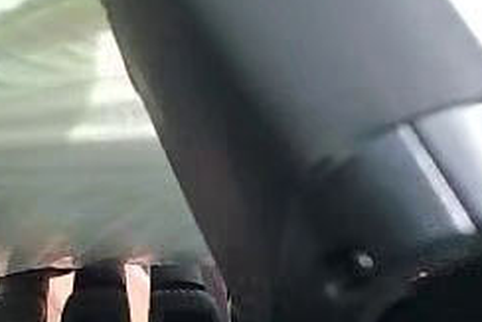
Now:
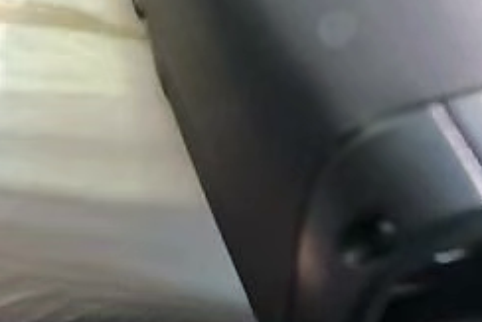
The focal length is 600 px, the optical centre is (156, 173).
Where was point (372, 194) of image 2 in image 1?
on the gripper
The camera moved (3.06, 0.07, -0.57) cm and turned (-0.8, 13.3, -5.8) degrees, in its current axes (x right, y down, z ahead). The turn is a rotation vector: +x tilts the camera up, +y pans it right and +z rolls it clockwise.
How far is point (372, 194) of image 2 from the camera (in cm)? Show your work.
In image 1: it moves with the camera, so can't triangulate
Estimated depth ≈ 5.1 cm
